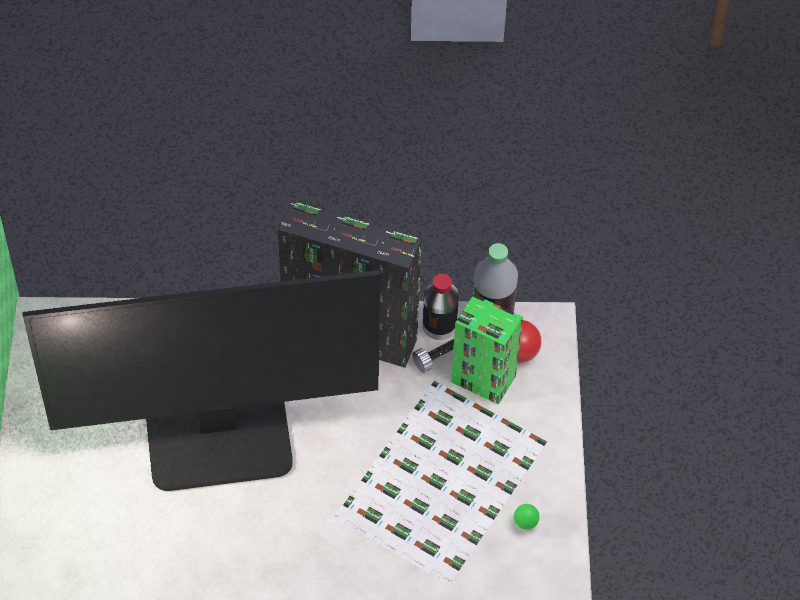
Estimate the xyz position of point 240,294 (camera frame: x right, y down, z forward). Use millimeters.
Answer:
(-226, -8, 2941)

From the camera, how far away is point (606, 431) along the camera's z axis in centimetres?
405.1

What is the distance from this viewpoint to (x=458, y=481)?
10.585ft

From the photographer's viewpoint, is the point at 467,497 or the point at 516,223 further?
the point at 516,223

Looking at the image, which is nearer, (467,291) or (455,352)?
(455,352)

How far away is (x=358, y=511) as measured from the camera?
3.194 m

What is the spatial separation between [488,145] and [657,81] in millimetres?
419

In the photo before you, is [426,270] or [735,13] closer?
[426,270]

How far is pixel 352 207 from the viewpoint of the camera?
4.350 m

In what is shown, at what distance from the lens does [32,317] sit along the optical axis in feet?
9.548

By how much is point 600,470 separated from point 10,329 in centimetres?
124.1

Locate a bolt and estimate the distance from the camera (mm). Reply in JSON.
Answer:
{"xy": [427, 358], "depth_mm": 3312}

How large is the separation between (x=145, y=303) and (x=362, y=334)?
34.2 centimetres

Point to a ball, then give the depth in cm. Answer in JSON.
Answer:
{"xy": [526, 516], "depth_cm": 315.1}

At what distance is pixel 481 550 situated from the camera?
3.159m

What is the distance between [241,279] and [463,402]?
1047 millimetres

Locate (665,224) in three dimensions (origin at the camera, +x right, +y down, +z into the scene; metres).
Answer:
(0.556, -0.158, 4.338)

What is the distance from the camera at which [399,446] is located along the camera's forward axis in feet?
10.696

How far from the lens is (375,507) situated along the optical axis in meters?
3.198
